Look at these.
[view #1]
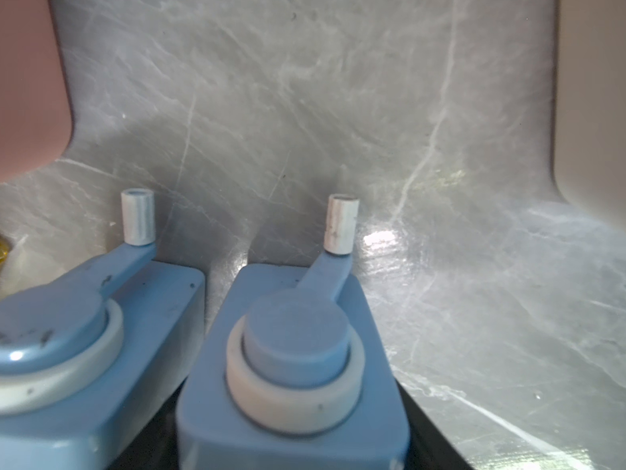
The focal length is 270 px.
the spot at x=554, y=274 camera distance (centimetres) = 13.1
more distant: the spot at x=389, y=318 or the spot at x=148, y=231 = spot at x=389, y=318
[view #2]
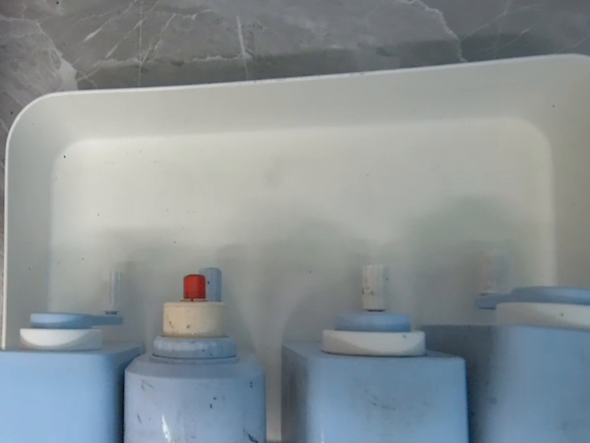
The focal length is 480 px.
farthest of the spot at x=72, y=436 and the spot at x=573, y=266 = spot at x=573, y=266
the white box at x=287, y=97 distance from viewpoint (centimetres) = 24.6
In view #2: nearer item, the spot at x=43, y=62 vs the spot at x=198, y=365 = spot at x=198, y=365
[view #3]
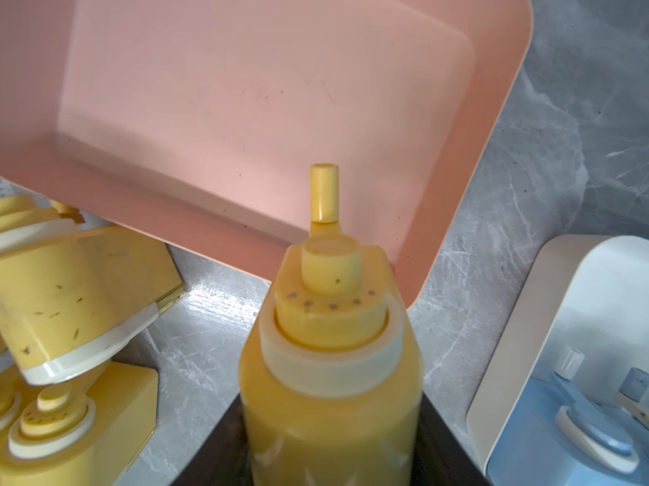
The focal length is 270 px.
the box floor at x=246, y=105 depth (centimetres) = 18.2
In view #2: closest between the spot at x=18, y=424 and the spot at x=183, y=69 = spot at x=18, y=424
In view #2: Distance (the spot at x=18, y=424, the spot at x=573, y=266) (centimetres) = 25.4
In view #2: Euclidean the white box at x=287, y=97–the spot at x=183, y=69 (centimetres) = 6.8
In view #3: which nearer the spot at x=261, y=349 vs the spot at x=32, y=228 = spot at x=261, y=349
